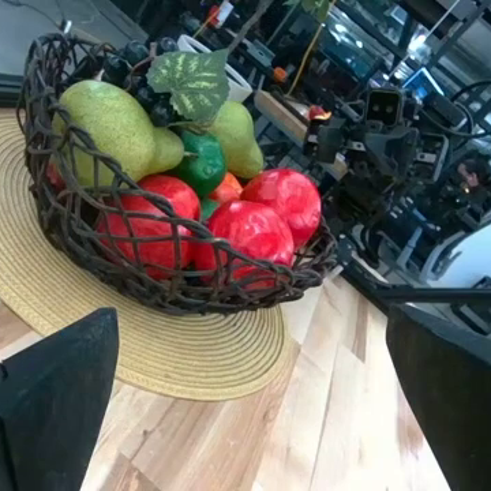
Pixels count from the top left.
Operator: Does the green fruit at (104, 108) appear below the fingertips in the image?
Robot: no
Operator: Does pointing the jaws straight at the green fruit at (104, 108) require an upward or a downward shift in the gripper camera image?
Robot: up
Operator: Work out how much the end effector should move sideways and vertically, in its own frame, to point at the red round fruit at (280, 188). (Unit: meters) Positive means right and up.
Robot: [0.052, -0.031]
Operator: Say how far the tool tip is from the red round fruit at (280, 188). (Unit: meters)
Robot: 0.318
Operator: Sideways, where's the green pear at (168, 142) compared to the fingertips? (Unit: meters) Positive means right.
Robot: -0.043
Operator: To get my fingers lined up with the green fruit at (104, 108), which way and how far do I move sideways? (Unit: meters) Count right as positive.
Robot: -0.081
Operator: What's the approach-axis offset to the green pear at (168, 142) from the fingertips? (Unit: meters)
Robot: 0.232
